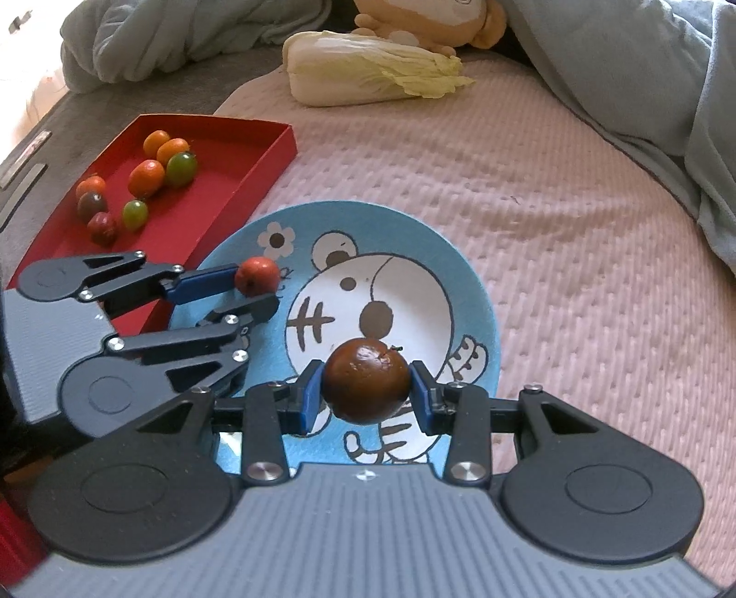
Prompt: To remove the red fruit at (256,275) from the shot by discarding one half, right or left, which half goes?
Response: Left

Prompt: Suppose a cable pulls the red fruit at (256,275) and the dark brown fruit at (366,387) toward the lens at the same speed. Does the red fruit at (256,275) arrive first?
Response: No

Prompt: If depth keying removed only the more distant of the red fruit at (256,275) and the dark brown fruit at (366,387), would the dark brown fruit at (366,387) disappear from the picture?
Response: No

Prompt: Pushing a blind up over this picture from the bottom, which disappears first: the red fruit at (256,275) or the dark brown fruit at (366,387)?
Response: The dark brown fruit

